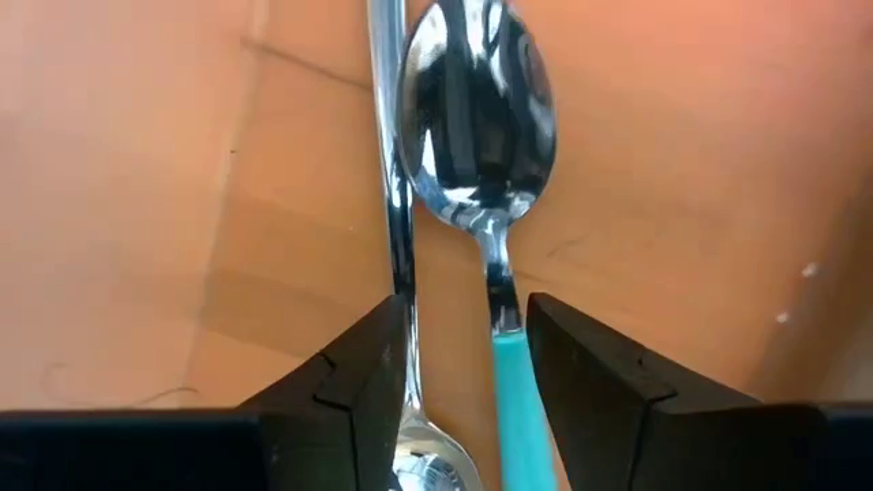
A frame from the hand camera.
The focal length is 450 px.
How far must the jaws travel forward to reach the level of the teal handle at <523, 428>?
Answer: 0.005 m
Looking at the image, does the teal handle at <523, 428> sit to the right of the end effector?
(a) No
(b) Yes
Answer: (b) Yes
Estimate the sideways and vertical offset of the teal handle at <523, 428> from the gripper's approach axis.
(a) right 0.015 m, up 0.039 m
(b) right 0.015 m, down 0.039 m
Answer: (b) right 0.015 m, down 0.039 m
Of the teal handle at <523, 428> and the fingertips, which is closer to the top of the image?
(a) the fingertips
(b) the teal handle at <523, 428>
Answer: (a) the fingertips
